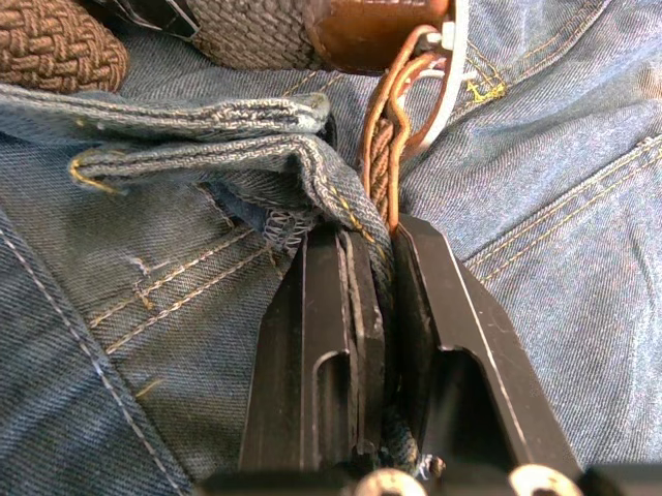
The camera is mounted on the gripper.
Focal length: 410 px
Distance of the spot at pixel (230, 218) from the lens, in centimetres? Just the number.
=> 11
How far away does the spot at pixel (201, 186) sit from the point where this was shot, in centimetres? Just the number.
=> 11
Depth of the spot at pixel (450, 76) from the viewer, in centimetres? Just the number.
=> 8
Which of the spot at pixel (277, 335) and the spot at pixel (510, 43) is at the greater distance from the camera?
=> spot at pixel (510, 43)
The spot at pixel (359, 413) vs the spot at pixel (613, 240), which is nearer the lens?
=> spot at pixel (359, 413)
In three-dimensional space, how far apart are the spot at pixel (230, 218) and the spot at pixel (201, 186), in centimetres? Just the number.
=> 1
If I drew a straight line from the spot at pixel (613, 240) to the spot at pixel (277, 335), how long would it be, in centimetres? Just the number.
=> 16
In the actual world, the spot at pixel (450, 76) is how far from the spot at pixel (510, 43), in centimetres? Just the number.
=> 12
